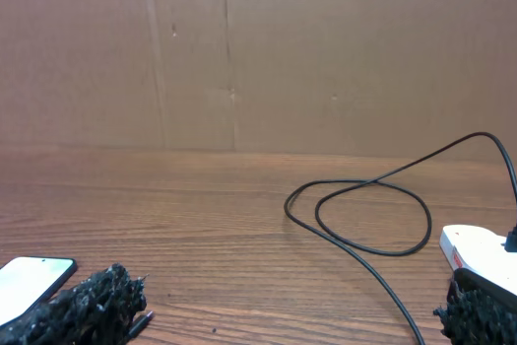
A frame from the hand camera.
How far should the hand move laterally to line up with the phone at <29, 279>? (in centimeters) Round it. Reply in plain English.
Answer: The lateral move that lines the hand up with the phone at <29, 279> is 28 centimeters to the left.
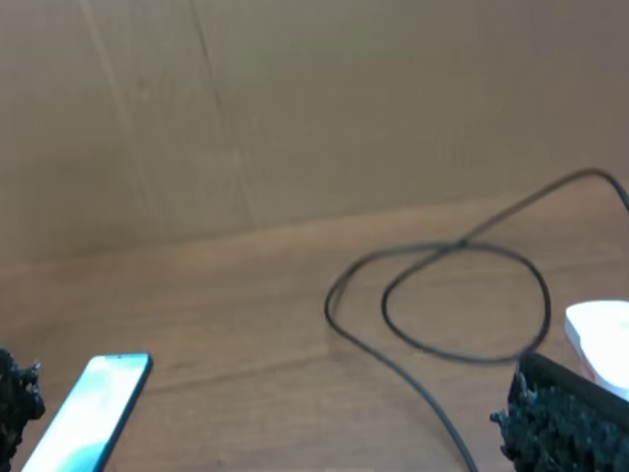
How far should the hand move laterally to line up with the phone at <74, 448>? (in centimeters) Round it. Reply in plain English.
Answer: The lateral move that lines the hand up with the phone at <74, 448> is 18 centimeters to the left.
